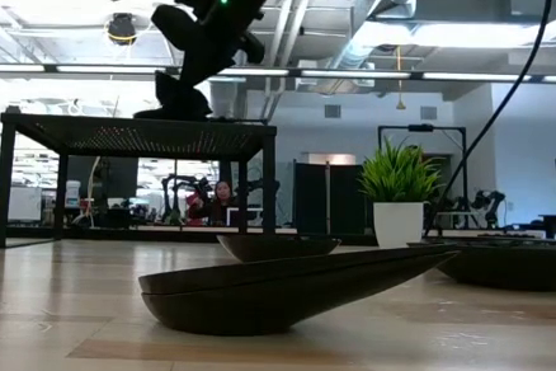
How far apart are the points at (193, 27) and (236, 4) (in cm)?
6.7
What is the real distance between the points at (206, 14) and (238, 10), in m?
0.047
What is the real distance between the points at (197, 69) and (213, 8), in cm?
7.8
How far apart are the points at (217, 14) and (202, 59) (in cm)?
5.6
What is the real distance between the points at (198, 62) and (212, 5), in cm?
7.2
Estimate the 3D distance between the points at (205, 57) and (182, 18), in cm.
6.3
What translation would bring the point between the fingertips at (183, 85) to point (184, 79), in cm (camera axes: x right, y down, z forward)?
0.3, -0.5, -1.7
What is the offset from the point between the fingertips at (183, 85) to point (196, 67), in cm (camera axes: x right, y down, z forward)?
2.1, -1.4, -4.2
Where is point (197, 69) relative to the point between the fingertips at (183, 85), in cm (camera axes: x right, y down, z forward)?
2.3, -1.2, -4.4
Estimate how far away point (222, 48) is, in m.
0.565
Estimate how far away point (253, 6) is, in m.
0.505
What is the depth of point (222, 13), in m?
0.508
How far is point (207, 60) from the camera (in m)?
0.528
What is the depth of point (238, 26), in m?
0.517
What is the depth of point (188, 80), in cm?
57.1
